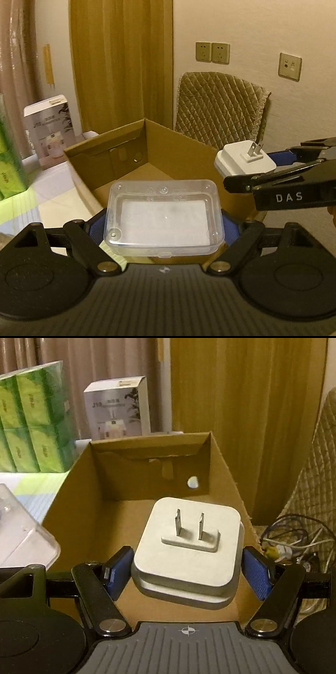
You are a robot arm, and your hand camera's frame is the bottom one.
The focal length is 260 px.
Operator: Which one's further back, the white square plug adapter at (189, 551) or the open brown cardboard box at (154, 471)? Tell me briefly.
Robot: I'd go with the open brown cardboard box.
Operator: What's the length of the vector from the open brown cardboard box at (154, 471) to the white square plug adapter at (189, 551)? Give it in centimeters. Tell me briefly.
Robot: Best guess: 34.0 centimeters.
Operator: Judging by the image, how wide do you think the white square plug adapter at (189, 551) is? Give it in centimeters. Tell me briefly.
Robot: roughly 5.2 centimeters
